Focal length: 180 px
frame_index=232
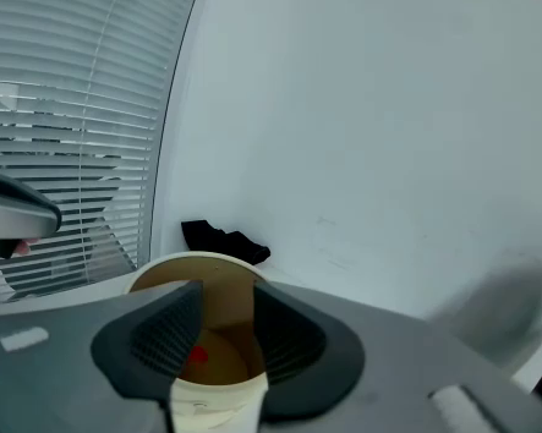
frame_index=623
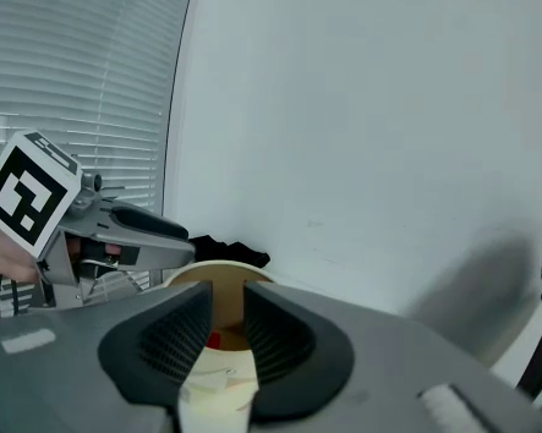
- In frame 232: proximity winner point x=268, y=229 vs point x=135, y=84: point x=135, y=84
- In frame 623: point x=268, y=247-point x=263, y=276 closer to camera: point x=263, y=276
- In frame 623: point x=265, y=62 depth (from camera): 20.5 inches
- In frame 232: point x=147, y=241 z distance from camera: 15.9 inches
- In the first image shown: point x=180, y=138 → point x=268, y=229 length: 14.7 inches
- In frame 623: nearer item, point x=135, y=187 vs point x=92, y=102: point x=92, y=102
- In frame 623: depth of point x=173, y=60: 12.1 inches
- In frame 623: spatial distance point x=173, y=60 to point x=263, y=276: 20.7 inches
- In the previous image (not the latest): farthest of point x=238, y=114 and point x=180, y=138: point x=238, y=114
